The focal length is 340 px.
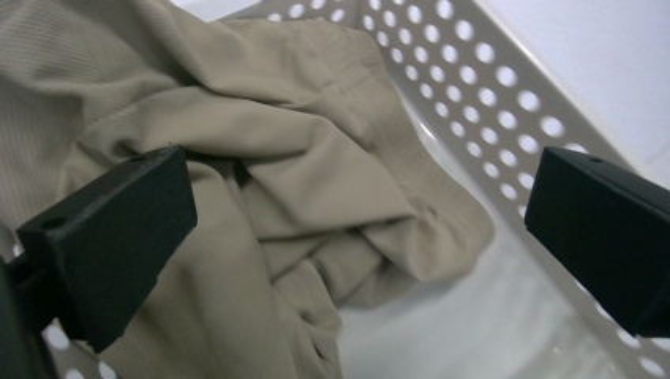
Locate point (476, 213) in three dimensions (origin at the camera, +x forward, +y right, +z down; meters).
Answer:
(0.184, 0.076, 0.013)

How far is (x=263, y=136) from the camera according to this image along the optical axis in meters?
0.135

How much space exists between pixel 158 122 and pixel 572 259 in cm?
13.8

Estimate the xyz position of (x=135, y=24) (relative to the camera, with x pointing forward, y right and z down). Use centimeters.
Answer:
(13.3, -7.9, -6.5)

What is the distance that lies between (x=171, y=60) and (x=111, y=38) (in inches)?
0.86

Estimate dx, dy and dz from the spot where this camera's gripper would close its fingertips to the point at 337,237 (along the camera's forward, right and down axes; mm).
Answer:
(40, -4, 25)

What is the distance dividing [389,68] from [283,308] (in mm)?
163

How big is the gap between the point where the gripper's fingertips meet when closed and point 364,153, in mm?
57

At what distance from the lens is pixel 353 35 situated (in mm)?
202

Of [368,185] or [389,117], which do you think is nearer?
[368,185]

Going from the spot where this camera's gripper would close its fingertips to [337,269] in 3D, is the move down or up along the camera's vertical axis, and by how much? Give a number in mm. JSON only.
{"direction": "down", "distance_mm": 40}

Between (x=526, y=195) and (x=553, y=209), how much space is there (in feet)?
0.355

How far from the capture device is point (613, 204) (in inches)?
2.62

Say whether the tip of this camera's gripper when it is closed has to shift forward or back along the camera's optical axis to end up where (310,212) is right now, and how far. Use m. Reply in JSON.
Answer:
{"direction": "forward", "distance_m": 0.028}

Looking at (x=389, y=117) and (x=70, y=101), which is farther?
(x=389, y=117)

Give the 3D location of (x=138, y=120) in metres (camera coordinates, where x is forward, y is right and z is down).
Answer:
(0.128, -0.074, -0.026)

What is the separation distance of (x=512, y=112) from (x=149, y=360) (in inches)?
7.21

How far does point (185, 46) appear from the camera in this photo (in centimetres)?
13.6

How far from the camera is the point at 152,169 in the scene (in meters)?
0.072

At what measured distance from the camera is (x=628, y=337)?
6.60 inches

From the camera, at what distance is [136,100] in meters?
0.134

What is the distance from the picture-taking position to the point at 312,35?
0.184 meters

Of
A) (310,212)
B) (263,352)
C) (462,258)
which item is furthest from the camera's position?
(462,258)

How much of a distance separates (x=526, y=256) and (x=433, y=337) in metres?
0.073

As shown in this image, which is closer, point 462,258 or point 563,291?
point 462,258

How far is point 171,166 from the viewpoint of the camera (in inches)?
3.08

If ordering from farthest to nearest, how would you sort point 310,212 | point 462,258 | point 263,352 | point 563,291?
point 563,291 > point 462,258 > point 310,212 > point 263,352
